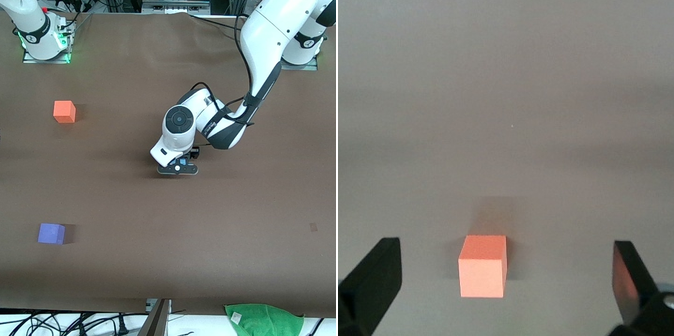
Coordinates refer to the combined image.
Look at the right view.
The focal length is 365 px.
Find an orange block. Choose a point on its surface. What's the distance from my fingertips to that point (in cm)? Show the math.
Where the fingertips would meet: pixel (510, 248), depth ≈ 16.4 cm
Orange block: pixel (485, 265), depth ≈ 50.0 cm
Ahead = object depth - fingertip depth = 50.0 - 16.4 = 33.6 cm
Right of the fingertips ≈ -5.8 cm
Down from the fingertips ≈ 14.8 cm
Distance = √(ahead² + right² + down²) = √(33.6² + (-5.8)² + 14.8²) = 37.2 cm
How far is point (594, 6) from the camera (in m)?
0.456
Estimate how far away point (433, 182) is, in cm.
52.6
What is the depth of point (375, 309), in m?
0.128
